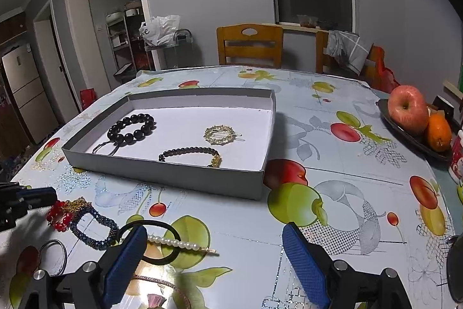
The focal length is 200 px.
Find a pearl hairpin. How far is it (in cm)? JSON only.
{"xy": [180, 244], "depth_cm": 14.3}
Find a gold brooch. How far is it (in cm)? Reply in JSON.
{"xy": [220, 135], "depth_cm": 25.9}
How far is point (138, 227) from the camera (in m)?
0.105
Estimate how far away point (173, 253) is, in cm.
14.7
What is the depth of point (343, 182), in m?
0.179
